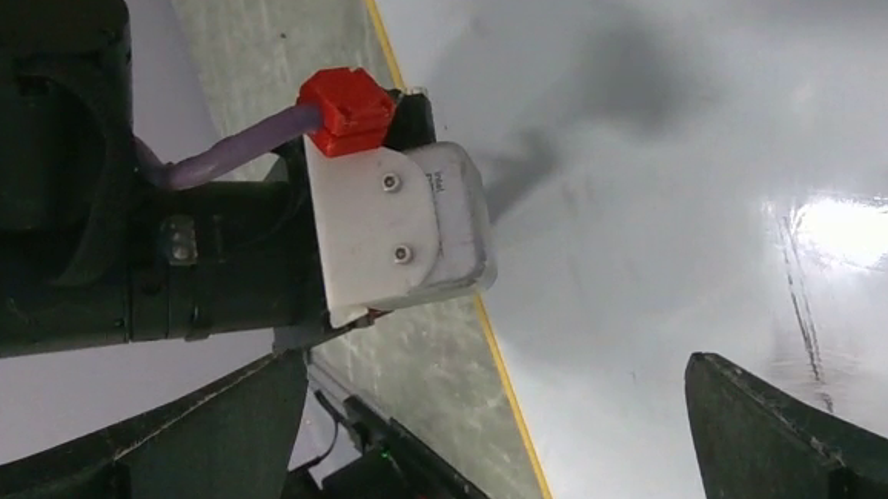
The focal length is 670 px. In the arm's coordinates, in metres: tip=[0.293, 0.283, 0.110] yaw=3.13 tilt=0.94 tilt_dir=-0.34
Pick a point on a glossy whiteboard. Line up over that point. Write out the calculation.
Glossy whiteboard: at (805, 122)
Where the gripper would land: (758, 231)
Gap right in the picture ≈ 0.007 m
Gap up in the picture ≈ 0.036 m
Picture right, in the arm's axes = (cos(yaw), sin(yaw)) = (cos(3.13), sin(3.13)) = (-1.000, 0.012)
Picture up, in the arm's axes = (-sin(yaw), cos(yaw)) = (-0.012, -1.000)
Move = gap right · picture right + gap up · picture up = 0.007 · (-1.000, 0.012) + 0.036 · (-0.012, -1.000) = (-0.007, -0.036) m
Target = tip + move = (0.293, 0.283) + (-0.007, -0.036) = (0.286, 0.247) m
Length of the move = √((-0.007)² + (-0.036)²) = 0.037 m
Lined up already (within 0.02 m)? 0.037 ≥ 0.02, so no
